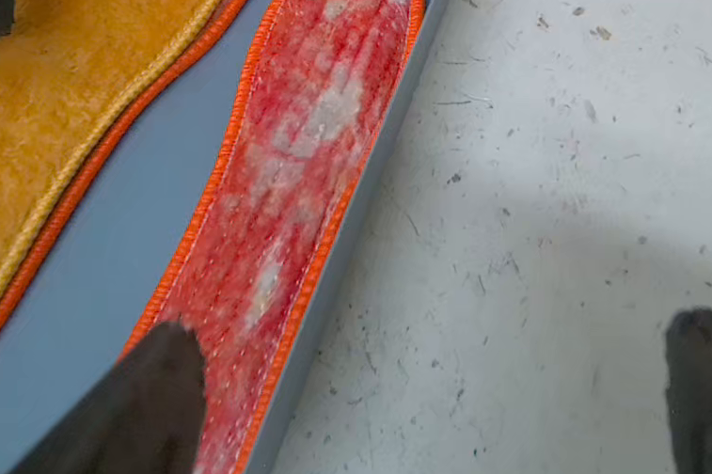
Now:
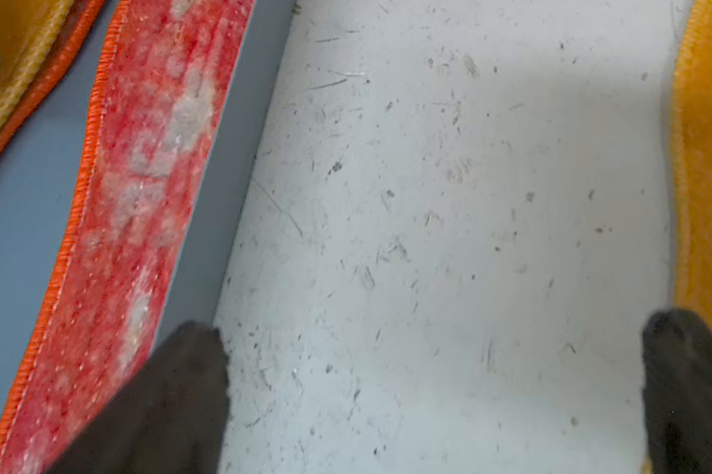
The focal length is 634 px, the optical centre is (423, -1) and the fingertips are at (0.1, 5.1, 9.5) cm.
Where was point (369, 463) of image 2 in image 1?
[467, 461]
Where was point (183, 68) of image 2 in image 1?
[331, 65]
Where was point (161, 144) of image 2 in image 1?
[304, 128]
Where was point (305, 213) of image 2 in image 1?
[422, 214]
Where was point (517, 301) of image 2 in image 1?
[624, 334]
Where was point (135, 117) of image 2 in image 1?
[282, 99]
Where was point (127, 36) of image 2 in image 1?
[281, 26]
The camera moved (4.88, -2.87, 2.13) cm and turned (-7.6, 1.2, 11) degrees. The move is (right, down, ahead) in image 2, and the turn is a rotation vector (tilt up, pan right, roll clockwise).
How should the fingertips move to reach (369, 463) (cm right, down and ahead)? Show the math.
Same point in image 1: (467, 461)
Lens distortion: small
Without the rotation = (467, 461) rotated by (7.6, -1.2, -11) degrees = (523, 329)
Shift in x = 523 − 369 = 154 px
Pixels from centre = 523 − 423 = 100 px
Depth = (focal length × move right − pixels from centre × move ahead) ÷ shift = (634 × 4.88 − 100 × 2.13) ÷ 154 = (3093.92 − 213) ÷ 154 = 2880.92 ÷ 154 = 18.7 cm
Right of the camera ≈ -1.6 cm
Down from the camera ≈ 12.8 cm
Offset = (right, down, depth) − fingertips = (-1.6, 12.8, 18.7) − (0.1, 5.1, 9.5) = (-1.7, 7.7, 9.2) cm
Between the fingers? no
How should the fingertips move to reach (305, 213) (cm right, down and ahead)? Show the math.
Same point in image 1: (422, 214)
Lens distortion: small
Without the rotation = (422, 214) rotated by (7.6, -1.2, -11) degrees = (441, 122)
Shift in x = 441 − 305 = 136 px
Pixels from centre = 441 − 423 = 18 px
Depth = (focal length × move right − pixels from centre × move ahead) ÷ shift = (634 × 4.88 − 18 × 2.13) ÷ 136 = (3093.92 − 38.34) ÷ 136 = 3055.58 ÷ 136 = 22.5 cm
Right of the camera ≈ -4.2 cm
Down from the camera ≈ 7.1 cm
Offset = (right, down, depth) − fingertips = (-4.2, 7.1, 22.5) − (0.1, 5.1, 9.5) = (-4.3, 2.0, 13.0) cm
Between the fingers? no
